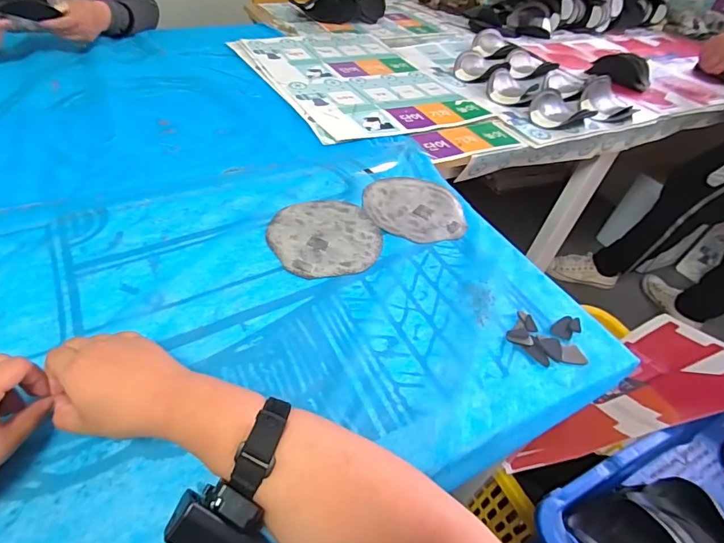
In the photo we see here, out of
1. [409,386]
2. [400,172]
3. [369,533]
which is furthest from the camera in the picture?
[400,172]

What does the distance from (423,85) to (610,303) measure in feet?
4.096

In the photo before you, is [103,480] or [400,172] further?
[400,172]

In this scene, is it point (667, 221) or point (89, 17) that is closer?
point (89, 17)

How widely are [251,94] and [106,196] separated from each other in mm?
418

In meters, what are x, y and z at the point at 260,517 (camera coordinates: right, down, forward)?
(-0.069, 0.165, 0.301)

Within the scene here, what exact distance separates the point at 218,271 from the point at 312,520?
0.302m

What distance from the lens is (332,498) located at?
0.306 m

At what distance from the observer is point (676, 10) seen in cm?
209.0

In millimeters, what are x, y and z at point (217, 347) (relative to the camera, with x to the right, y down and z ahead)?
(-149, 77, 441)

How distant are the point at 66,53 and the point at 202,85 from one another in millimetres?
400

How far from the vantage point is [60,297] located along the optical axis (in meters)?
0.457

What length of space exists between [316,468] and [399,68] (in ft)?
3.459

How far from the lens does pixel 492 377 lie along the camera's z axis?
0.472m

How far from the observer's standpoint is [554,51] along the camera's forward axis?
5.107 ft

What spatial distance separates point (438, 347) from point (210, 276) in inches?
10.76

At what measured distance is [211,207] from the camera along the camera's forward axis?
0.596m

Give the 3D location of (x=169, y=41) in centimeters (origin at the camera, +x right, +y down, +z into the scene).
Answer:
(-51.2, -61.3, 107.4)

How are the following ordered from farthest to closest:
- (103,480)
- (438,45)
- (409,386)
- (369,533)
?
(438,45) → (409,386) → (103,480) → (369,533)

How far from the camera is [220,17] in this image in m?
2.129

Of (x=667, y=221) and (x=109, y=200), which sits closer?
(x=109, y=200)

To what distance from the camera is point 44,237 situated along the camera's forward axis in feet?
1.689

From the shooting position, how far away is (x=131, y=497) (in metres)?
0.338
